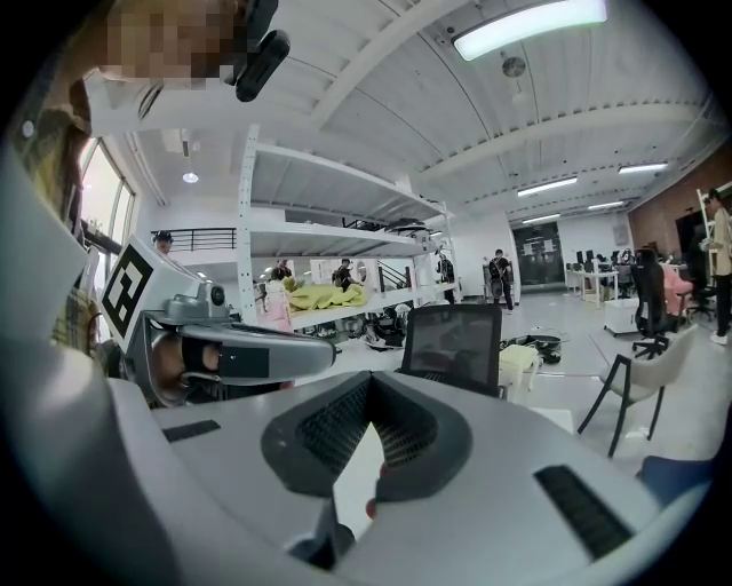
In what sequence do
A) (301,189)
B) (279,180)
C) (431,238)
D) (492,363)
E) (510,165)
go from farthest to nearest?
(510,165), (431,238), (301,189), (279,180), (492,363)

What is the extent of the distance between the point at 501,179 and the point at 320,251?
4.041m

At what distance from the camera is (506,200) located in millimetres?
3714

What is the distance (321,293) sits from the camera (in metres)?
0.992

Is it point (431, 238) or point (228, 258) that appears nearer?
point (431, 238)

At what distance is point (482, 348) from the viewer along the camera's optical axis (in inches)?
25.85

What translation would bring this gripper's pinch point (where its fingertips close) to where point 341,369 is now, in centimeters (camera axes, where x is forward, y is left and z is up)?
(87.2, 17.0, -44.8)

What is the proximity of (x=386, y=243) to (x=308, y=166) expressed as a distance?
2.567 ft

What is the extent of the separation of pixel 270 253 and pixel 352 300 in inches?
29.74

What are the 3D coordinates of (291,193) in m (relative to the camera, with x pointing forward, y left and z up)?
(1.133, 0.595, 0.693)

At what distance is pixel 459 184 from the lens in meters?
3.155

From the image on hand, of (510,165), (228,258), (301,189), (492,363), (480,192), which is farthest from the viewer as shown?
(228,258)

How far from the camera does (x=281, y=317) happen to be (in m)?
0.701

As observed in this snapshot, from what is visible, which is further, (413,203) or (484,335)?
(413,203)

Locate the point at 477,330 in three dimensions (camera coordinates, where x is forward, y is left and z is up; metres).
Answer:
(0.700, -0.487, -0.199)

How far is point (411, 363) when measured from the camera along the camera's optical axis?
2.900ft

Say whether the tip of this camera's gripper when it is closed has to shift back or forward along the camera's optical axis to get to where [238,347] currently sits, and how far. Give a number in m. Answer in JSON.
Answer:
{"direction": "back", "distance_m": 0.023}

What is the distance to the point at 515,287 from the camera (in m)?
4.411

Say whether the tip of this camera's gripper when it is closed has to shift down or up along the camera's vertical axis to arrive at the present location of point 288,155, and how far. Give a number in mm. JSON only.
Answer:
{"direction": "up", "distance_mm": 746}

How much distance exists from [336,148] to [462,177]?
8.335 feet

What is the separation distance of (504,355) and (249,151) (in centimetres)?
220.7

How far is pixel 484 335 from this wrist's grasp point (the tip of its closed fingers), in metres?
0.776

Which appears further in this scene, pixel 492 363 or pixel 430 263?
pixel 430 263

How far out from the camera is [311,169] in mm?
903

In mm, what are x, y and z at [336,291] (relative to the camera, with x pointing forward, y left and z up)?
(994, 197, -27)

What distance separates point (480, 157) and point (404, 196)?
1.820m

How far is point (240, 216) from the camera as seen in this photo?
1.950 feet
